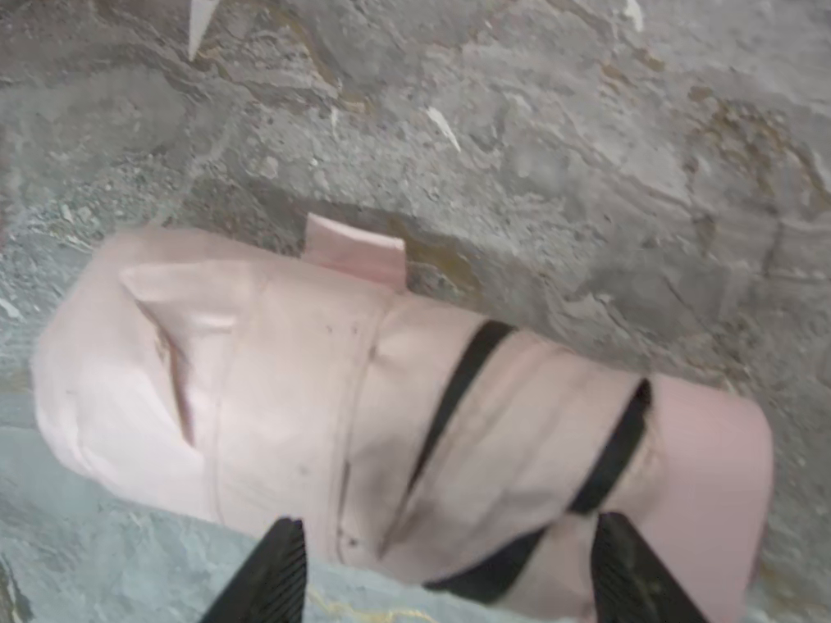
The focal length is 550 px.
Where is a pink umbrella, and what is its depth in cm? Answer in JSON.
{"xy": [294, 397], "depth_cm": 11.2}
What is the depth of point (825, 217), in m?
0.129
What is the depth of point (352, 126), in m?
0.158
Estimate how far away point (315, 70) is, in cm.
16.1
